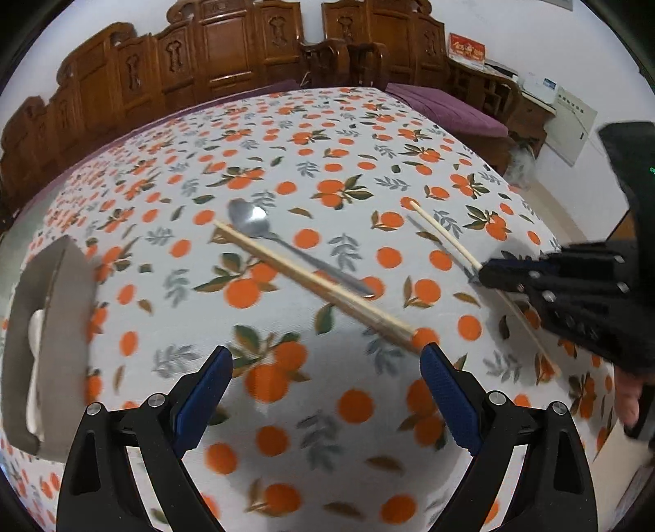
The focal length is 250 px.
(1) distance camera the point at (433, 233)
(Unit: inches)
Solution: Its depth is about 8.3in.
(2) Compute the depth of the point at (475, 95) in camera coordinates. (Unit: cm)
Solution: The depth is 83.4cm.
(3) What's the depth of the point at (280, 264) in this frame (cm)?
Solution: Its depth is about 18.8cm.
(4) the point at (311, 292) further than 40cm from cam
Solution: No.
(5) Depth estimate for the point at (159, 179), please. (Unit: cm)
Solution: Its depth is about 27.0cm.
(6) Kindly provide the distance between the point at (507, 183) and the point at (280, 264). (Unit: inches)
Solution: Around 13.1in, point to point.
